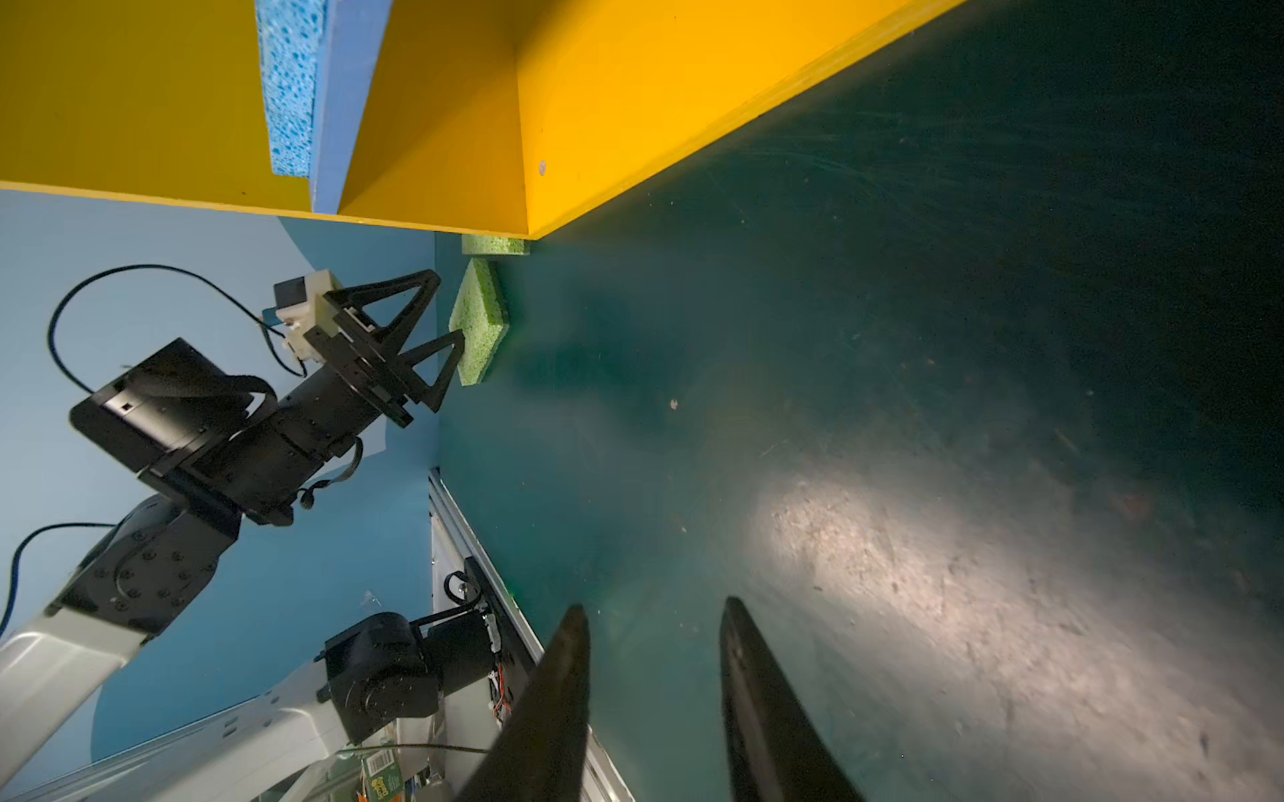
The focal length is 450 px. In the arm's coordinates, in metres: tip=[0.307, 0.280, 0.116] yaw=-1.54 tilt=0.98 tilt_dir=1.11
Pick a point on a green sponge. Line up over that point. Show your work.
Green sponge: at (479, 313)
Spot straight below the gripper: (876, 510)
Gap right in the image ~ -0.350 m
Gap up in the image ~ 0.080 m
Image right, in the arm's axes = (cos(yaw), sin(yaw)) = (cos(-1.54), sin(-1.54)) = (0.031, -1.000)
Image up, in the arm's axes = (-sin(yaw), cos(yaw)) = (1.000, 0.031)
Move = gap right * image right + gap up * image up = -0.350 * (0.031, -1.000) + 0.080 * (1.000, 0.031) = (0.069, 0.352) m
Goal = tip + move = (0.307, 0.280) + (0.069, 0.352) = (0.376, 0.632) m
Length of the move = sqrt(0.069**2 + 0.352**2) = 0.359 m
Already lined up (within 0.02 m)? 0.359 >= 0.02, so no
